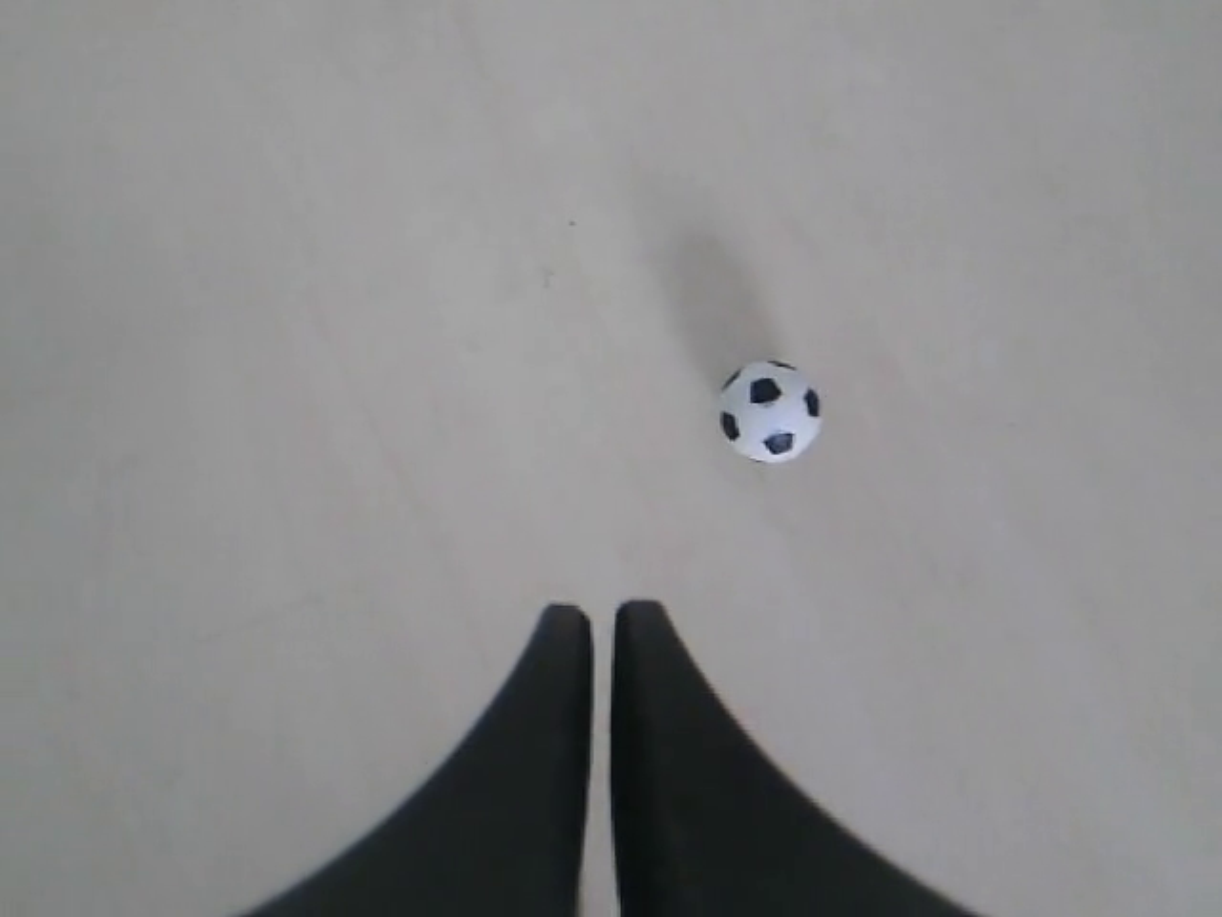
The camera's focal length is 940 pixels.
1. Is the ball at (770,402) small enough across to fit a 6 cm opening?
Yes
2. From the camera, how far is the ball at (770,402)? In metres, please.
0.308 m
